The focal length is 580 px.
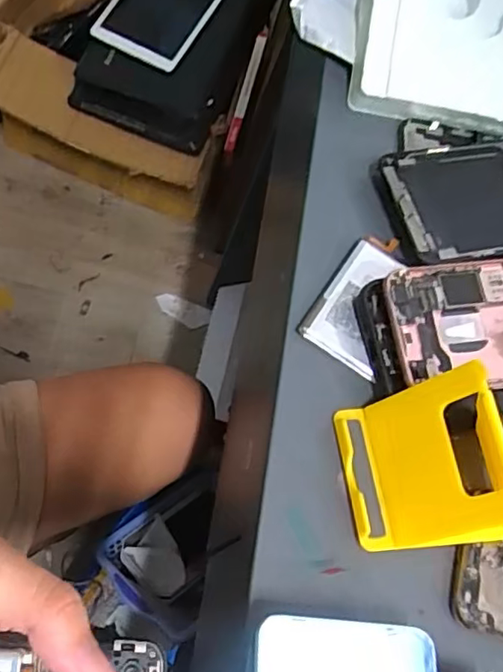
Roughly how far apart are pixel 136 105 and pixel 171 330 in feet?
1.257

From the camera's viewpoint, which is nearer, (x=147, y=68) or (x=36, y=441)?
(x=36, y=441)

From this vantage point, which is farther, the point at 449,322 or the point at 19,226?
the point at 19,226

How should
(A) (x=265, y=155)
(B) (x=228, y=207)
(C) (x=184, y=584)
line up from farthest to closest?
(B) (x=228, y=207), (A) (x=265, y=155), (C) (x=184, y=584)

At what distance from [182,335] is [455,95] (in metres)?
0.781

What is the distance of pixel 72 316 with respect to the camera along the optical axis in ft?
3.547

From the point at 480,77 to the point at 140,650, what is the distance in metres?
0.369

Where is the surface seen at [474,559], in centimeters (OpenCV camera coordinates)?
(10.6, 10.9, 28.2)

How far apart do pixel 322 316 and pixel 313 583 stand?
0.444ft

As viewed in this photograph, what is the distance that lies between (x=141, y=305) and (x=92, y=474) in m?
0.685

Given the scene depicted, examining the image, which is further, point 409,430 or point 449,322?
point 449,322

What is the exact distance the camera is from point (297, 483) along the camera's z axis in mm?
280

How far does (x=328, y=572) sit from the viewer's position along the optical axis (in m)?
0.262

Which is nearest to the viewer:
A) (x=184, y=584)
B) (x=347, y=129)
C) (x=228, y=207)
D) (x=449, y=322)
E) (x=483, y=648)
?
(x=483, y=648)

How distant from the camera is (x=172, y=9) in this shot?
1.092 metres

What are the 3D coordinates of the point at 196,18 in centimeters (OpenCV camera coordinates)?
(-10.2, -50.6, 106.5)

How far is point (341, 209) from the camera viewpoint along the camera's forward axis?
359mm

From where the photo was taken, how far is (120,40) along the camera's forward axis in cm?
105.3

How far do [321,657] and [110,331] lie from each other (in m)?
0.927

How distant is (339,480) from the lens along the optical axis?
0.285 meters

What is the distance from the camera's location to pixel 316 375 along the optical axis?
12.09 inches

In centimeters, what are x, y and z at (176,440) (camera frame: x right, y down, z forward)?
(-6.8, 9.5, 50.7)

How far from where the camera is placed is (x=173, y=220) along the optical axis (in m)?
1.225
